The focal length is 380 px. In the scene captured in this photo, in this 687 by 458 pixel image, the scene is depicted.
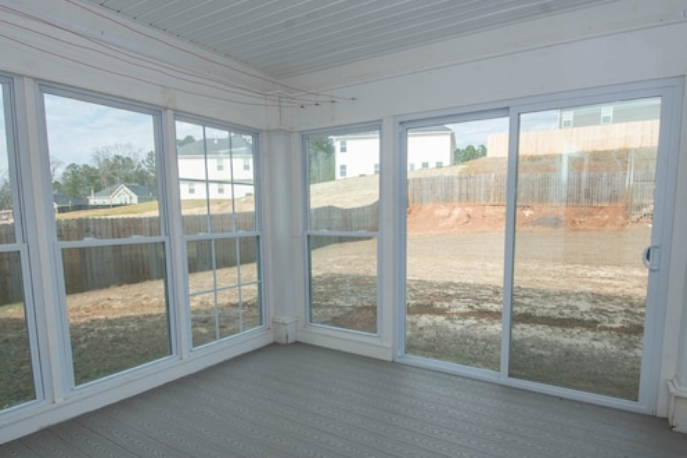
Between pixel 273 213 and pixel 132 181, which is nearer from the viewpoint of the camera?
pixel 132 181

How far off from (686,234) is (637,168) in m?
0.54

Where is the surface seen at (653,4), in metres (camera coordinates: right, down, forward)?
(2.02, -1.46, 2.45)

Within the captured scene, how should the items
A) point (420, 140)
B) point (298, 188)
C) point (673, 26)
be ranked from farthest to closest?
point (298, 188) > point (420, 140) > point (673, 26)

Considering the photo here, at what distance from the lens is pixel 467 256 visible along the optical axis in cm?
337

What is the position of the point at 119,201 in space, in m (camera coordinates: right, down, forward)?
(-1.70, -0.20, 3.05)

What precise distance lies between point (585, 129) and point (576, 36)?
641 mm

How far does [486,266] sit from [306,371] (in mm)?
1859

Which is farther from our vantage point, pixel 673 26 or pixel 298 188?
pixel 298 188

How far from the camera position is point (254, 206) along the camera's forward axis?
412 centimetres

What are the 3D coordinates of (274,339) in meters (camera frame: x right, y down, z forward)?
(-0.76, 1.25, 4.27)

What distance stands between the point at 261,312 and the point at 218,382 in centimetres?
105

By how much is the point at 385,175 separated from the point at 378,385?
1867 mm

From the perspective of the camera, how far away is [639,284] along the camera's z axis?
8.54 feet

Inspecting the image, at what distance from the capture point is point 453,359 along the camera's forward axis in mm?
3413

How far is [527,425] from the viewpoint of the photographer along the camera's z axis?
2.43 meters

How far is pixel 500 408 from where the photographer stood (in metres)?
2.66

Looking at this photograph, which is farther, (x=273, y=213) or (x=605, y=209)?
(x=273, y=213)

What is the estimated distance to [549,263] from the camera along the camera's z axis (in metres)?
2.90

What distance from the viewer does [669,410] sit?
2.37 metres

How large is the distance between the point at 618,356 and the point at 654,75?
6.52 feet

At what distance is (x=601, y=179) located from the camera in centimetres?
270

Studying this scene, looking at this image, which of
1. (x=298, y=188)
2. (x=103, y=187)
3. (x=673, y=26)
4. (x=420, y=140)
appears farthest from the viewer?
(x=298, y=188)
